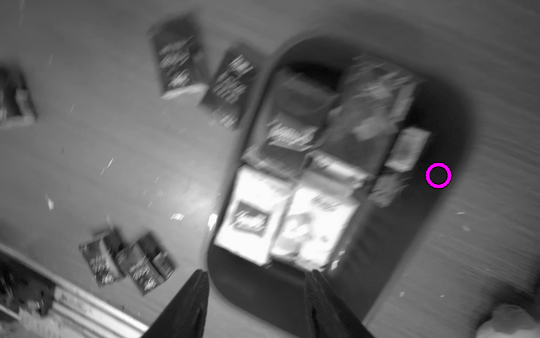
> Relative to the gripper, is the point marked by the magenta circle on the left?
nope
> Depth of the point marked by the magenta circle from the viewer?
~14.9 cm
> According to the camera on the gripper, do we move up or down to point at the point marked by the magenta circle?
up
